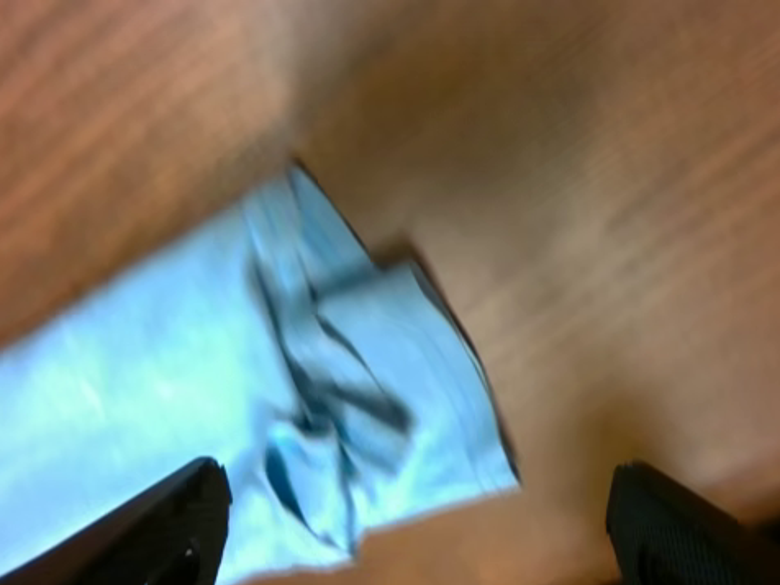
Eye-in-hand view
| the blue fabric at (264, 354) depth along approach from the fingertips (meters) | 0.108 |
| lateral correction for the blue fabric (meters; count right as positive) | -0.061 |
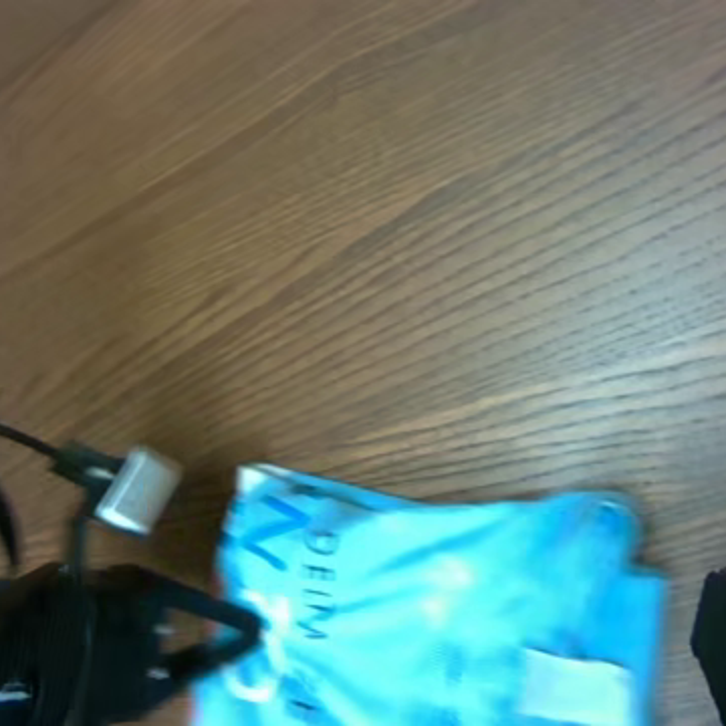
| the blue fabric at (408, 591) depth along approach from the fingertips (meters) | 0.171 |
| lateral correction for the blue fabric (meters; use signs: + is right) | 0.007 |
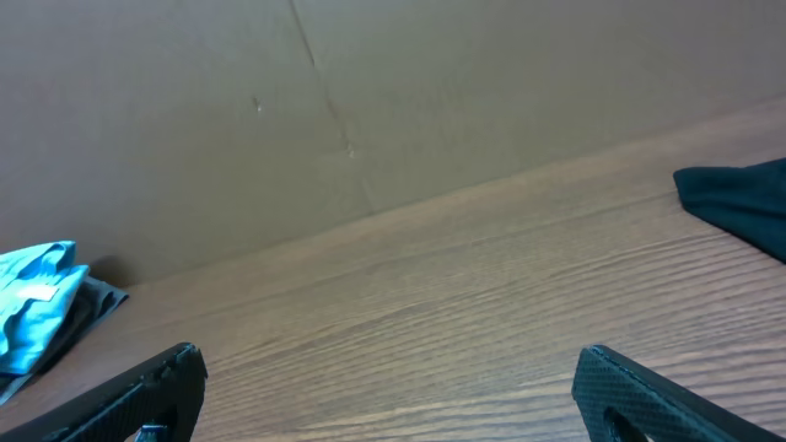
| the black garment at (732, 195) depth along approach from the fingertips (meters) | 0.273 |
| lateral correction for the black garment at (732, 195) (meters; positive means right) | 0.317 |
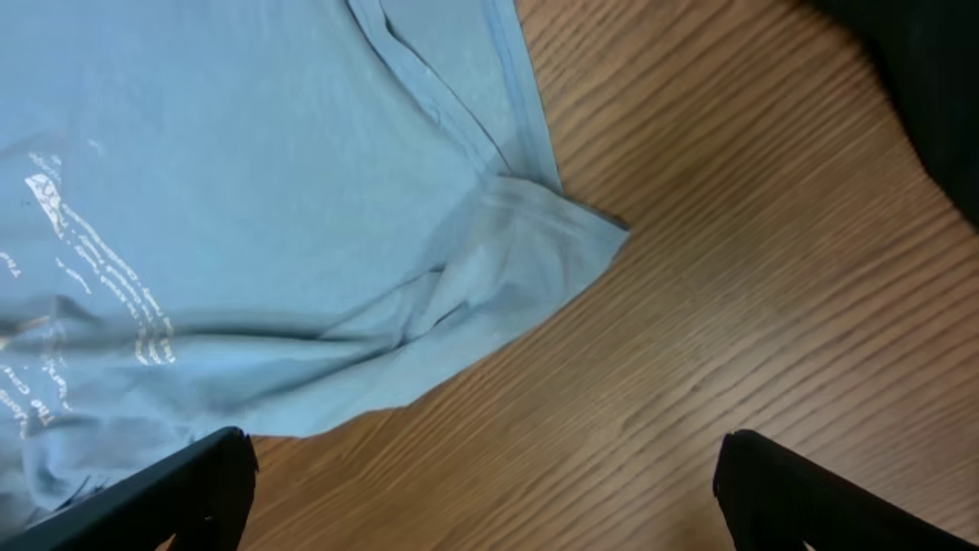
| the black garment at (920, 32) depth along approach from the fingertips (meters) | 0.152 |
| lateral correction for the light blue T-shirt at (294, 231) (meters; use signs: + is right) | -0.115 |
